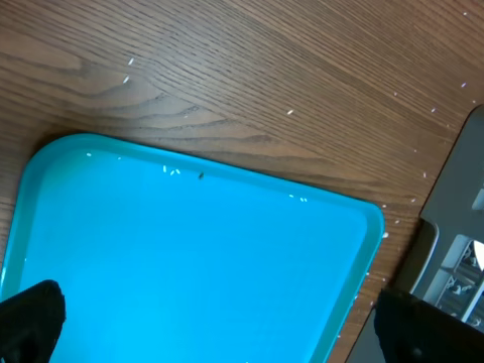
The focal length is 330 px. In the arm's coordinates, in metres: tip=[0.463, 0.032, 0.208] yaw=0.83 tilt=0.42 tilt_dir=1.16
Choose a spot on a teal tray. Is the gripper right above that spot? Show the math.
Teal tray: pixel (207, 256)
Spot straight below the gripper: (125, 151)
Error right in the image ≈ 0.075 m
Error up in the image ≈ -0.120 m
Image right, in the arm's axes = (cos(yaw), sin(yaw)) = (cos(0.83), sin(0.83)) = (0.675, 0.738)
Image up, in the arm's axes = (-sin(yaw), cos(yaw)) = (-0.738, 0.675)
Move = error right * image right + error up * image up = 0.075 * (0.675, 0.738) + (-0.120) * (-0.738, 0.675) = (0.139, -0.026) m
Goal = tip + move = (0.463, 0.032) + (0.139, -0.026) = (0.602, 0.006) m
Length of the move = sqrt(0.139^2 + (-0.026)^2) = 0.141 m
Lined up (within 0.02 m)? 0.141 >= 0.02, so no
